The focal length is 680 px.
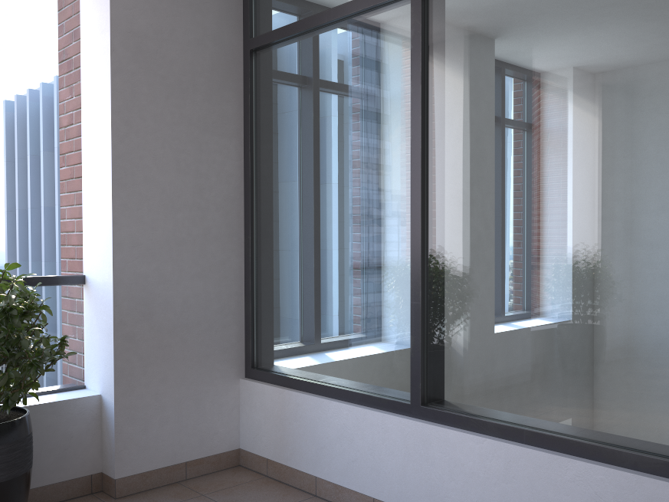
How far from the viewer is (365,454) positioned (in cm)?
313

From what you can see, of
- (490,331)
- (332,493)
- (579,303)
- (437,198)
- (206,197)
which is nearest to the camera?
(579,303)

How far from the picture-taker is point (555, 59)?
2491mm

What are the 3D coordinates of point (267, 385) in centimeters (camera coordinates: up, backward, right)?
(-73, -366, -36)

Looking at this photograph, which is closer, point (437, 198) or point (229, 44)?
point (437, 198)

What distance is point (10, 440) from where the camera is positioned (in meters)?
2.73

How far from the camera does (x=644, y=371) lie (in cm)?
226

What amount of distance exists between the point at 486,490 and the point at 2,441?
1929 millimetres

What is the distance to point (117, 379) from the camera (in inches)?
132

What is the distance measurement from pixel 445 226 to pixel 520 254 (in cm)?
38

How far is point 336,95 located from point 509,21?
3.21 feet

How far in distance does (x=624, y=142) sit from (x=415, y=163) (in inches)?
35.3

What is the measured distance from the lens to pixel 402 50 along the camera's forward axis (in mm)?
3031

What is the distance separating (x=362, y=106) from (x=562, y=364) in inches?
58.9

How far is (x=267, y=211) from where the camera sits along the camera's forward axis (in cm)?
376

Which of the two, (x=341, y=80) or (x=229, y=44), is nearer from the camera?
(x=341, y=80)

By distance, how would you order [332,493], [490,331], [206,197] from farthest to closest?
[206,197] > [332,493] > [490,331]

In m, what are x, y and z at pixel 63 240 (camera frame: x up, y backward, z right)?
(0.06, -3.78, -1.50)

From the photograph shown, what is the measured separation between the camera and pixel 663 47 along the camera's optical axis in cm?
221

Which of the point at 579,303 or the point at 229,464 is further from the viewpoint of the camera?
the point at 229,464

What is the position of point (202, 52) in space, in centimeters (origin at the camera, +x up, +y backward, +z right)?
(107, -369, -71)

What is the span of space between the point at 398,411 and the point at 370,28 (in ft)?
5.77

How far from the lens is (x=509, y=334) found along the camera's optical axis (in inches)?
104
